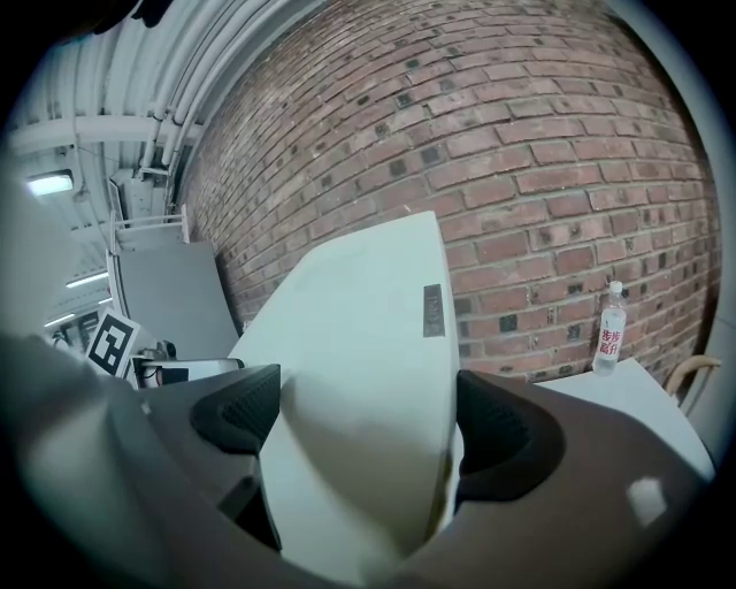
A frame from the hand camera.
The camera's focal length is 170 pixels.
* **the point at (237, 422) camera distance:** 4.5 centimeters.
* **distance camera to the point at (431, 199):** 34.3 centimeters.
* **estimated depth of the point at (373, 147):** 36.2 centimeters.
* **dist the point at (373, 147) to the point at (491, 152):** 27.4 centimeters.
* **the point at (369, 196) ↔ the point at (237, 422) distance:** 45.5 centimeters.
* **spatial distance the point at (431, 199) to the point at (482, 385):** 38.2 centimeters.
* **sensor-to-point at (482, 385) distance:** 5.6 centimeters.
